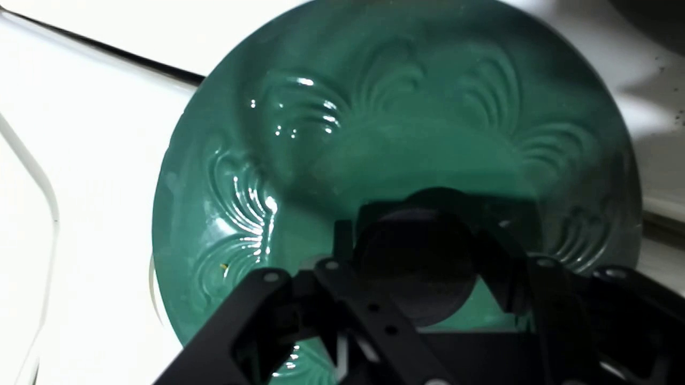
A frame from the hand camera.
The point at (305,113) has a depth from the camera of 167 mm.
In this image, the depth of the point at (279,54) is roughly 165 mm.
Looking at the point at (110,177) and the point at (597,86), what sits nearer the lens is the point at (597,86).
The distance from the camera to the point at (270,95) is 167 mm.
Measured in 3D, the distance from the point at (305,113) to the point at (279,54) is 27 mm.
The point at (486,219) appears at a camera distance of 161 mm.
